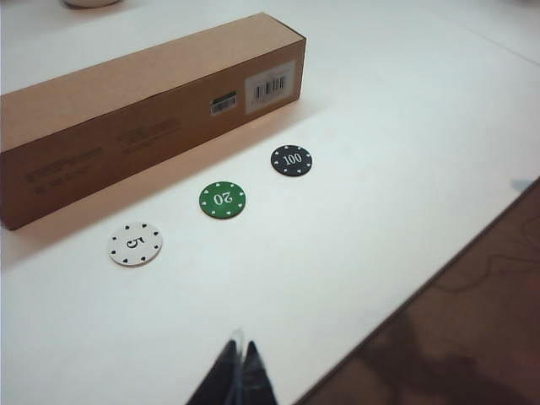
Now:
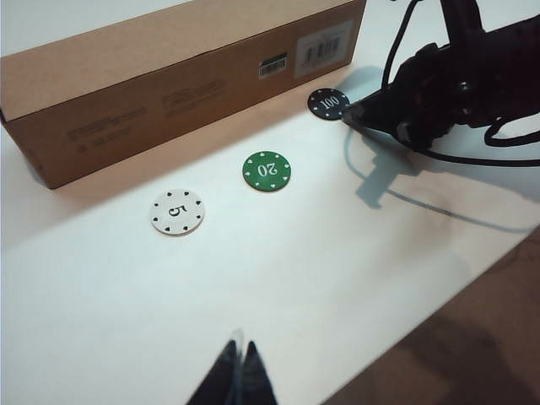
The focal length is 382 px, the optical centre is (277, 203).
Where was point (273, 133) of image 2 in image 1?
[227, 165]
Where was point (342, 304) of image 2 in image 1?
[297, 319]
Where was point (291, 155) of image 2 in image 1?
[245, 184]
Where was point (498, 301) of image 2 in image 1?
[475, 318]
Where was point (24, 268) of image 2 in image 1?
out of view
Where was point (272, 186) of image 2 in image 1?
[228, 213]
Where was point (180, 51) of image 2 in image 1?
[133, 94]
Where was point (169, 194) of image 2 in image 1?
[127, 227]
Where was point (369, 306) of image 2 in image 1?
[323, 320]
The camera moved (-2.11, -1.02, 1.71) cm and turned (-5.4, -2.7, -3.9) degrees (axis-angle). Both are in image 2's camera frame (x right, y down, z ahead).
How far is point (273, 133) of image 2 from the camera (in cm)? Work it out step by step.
Match in image 1: (227, 165)
Lens distortion: small
Without the rotation = (227, 165) rotated by (5.4, 2.7, 3.9) degrees = (249, 126)
Shift in x = 249 − 273 = -24 px
Pixels from centre = 249 − 277 = -28 px
Depth = (focal length × move right − pixels from centre × move ahead) ÷ shift = (382 × (-2.11) − (-28) × 1.71) ÷ (-24) = (-806.02 − (-47.88)) ÷ (-24) = -758.14 ÷ (-24) = 31.6 cm
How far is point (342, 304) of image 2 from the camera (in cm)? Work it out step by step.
Match in image 1: (297, 319)
Lens distortion: small
Without the rotation = (297, 319) rotated by (5.4, 2.7, 3.9) degrees = (308, 283)
Shift in x = 308 − 342 = -34 px
Pixels from centre = 308 − 277 = 31 px
Depth = (focal length × move right − pixels from centre × move ahead) ÷ shift = (382 × (-2.11) − 31 × 1.71) ÷ (-34) = (-806.02 − 53.01) ÷ (-34) = -859.03 ÷ (-34) = 25.3 cm
